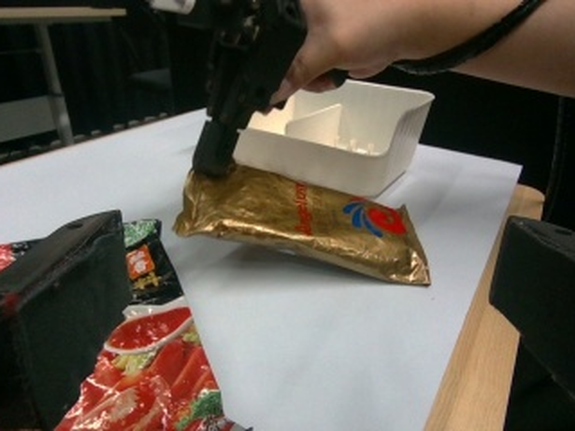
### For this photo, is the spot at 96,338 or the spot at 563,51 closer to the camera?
The spot at 96,338.

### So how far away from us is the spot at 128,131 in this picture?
22.4 in.

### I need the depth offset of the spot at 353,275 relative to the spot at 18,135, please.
-51.1 in.

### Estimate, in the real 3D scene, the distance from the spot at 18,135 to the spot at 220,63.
68.0 in.

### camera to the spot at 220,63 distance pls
11.0 in.

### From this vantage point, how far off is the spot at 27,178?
16.5 in.

